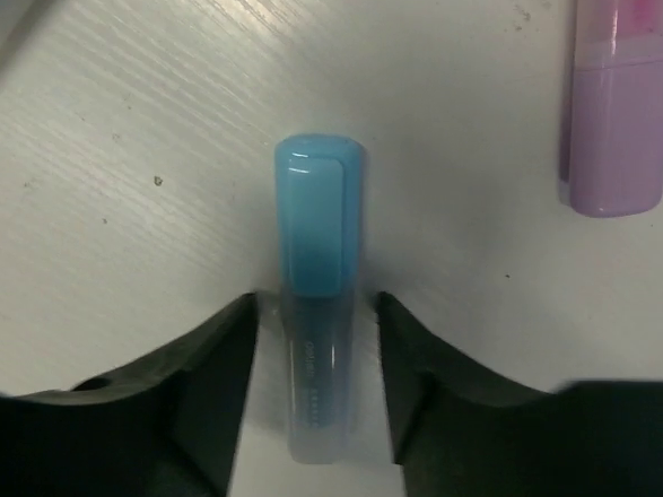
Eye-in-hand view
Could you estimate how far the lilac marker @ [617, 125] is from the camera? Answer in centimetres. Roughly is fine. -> approx. 11 cm
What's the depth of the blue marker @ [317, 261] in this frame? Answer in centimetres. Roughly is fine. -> approx. 13 cm
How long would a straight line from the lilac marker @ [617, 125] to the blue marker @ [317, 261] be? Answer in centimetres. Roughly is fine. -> approx. 9 cm
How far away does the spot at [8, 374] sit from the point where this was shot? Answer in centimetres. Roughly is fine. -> approx. 16 cm
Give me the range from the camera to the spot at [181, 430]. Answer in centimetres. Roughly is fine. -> approx. 8 cm
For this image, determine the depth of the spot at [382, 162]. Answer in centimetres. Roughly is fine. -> approx. 13 cm
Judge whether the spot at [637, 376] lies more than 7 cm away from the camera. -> yes
